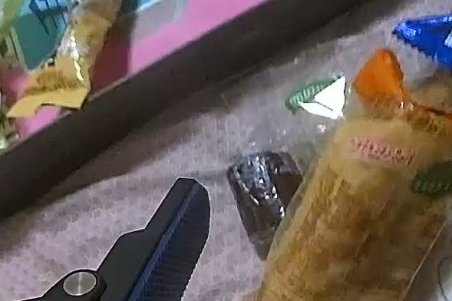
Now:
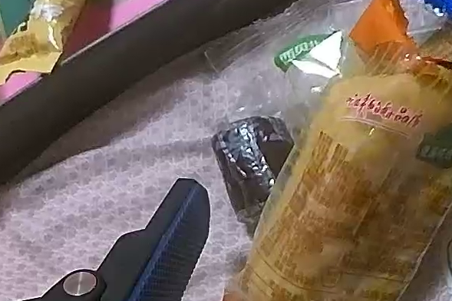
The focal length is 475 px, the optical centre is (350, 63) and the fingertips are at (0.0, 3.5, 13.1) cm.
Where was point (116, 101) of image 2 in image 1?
[136, 133]
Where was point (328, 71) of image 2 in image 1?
[333, 113]
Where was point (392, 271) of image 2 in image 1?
[389, 287]
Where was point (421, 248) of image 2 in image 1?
[414, 267]
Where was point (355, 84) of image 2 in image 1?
[357, 127]
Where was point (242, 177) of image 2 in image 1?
[254, 205]
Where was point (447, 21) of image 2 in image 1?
[438, 67]
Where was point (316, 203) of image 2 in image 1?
[324, 229]
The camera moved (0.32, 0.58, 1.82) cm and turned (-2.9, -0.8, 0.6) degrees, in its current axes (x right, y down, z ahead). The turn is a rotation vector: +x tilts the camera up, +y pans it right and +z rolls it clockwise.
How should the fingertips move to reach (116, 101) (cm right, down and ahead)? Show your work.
Same point in image 1: (136, 133)
Lens distortion: too large to triangulate
Depth by eye ≈ 16.1 cm
Right of the camera ≈ -8.7 cm
Down from the camera ≈ 1.4 cm
Offset = (right, down, depth) - fingertips = (-8.7, 1.4, 16.1) - (0.0, 3.5, 13.1) = (-8.7, -2.1, 3.0) cm
Is that point where the fingertips would close? no
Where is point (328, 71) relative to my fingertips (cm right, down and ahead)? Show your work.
Same point in image 1: (333, 113)
Lens distortion: small
With the camera's turn undone = (333, 113) rotated by (2.9, 0.8, -0.6) degrees = (340, 89)
Disparity in y = 89 - 71 = 18 px
Pixels from centre = 89 - 63 = 26 px
Depth = (focal length · move down - pixels from centre · move ahead) / disparity = (475 · 0.58 - 26 · 1.82) / 18 = (275.5 - 47.32) / 18 = 228.18 / 18 = 12.7 cm
Right of the camera = (x - centre x) · depth / focal length = (328 - 350) · 12.7 / 475 = -0.6 cm
Down from the camera = (y - centre y) · depth / focal length = (71 - 63) · 12.7 / 475 = 0.2 cm
Offset = (right, down, depth) - fingertips = (-0.6, 0.2, 12.7) - (0.0, 3.5, 13.1) = (-0.6, -3.3, -0.4) cm
Is that point where the fingertips would close? no
